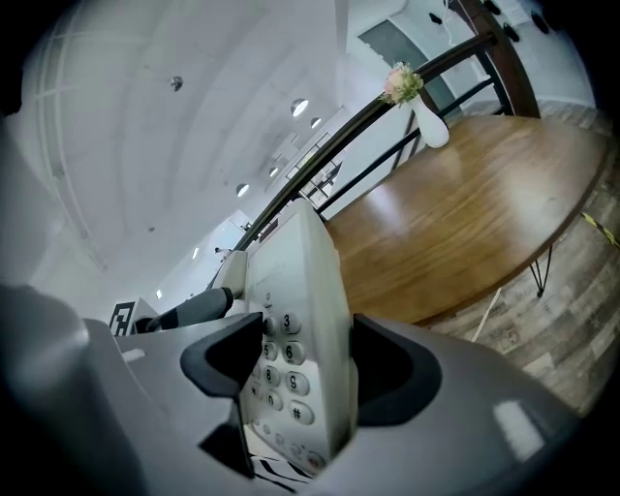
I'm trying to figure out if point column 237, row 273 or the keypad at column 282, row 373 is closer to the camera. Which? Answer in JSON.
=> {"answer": "keypad at column 282, row 373"}
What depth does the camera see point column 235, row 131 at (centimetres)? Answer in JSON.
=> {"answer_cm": 354.8}
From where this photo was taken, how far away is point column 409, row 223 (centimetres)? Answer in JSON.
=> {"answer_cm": 42.0}
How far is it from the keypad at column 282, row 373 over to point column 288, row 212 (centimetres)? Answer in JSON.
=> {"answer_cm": 11.4}
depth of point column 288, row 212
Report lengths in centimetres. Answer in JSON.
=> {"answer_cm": 11.6}
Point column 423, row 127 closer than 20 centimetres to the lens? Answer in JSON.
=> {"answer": false}
